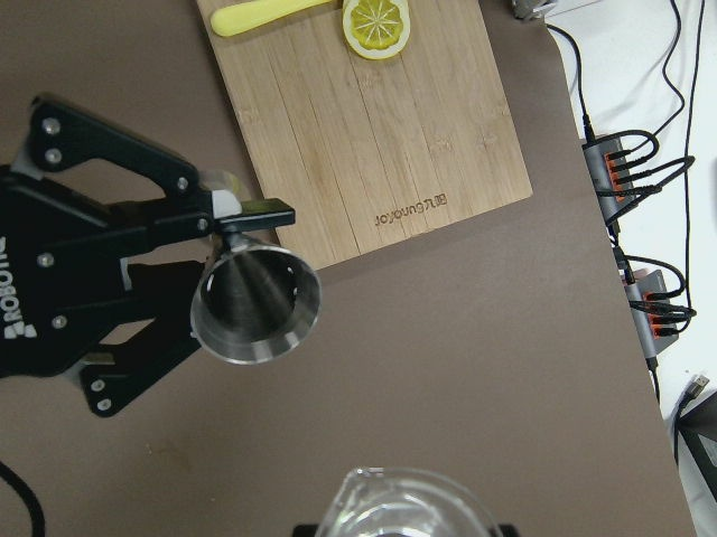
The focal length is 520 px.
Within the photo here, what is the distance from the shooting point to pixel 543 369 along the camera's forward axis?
0.52 m

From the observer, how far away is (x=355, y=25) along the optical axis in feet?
1.45

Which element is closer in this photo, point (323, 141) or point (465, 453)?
point (323, 141)

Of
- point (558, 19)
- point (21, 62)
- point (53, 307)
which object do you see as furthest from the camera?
point (558, 19)

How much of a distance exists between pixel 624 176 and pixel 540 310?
0.21 metres

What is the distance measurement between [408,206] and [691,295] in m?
0.43

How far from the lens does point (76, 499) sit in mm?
447

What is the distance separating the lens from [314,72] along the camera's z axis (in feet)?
1.47

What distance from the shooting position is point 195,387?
0.46 metres

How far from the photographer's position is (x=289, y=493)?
0.48m

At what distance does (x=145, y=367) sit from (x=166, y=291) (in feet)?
0.12

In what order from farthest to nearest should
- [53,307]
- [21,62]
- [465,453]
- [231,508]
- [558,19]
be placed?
[558,19] > [465,453] > [231,508] > [21,62] > [53,307]

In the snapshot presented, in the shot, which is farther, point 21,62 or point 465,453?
point 465,453

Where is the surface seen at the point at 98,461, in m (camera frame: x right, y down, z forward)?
(-0.227, 0.169, 0.449)

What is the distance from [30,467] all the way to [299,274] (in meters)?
0.39

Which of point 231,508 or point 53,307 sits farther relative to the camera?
point 231,508

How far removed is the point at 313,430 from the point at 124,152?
1.161 ft

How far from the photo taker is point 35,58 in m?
0.42

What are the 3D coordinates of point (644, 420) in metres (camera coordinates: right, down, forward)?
(0.297, 0.160, 0.539)

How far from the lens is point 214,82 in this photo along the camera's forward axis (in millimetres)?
449

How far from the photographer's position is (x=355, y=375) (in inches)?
19.08

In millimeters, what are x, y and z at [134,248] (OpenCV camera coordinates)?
(-87, -7, 200)

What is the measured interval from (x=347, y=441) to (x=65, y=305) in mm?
342
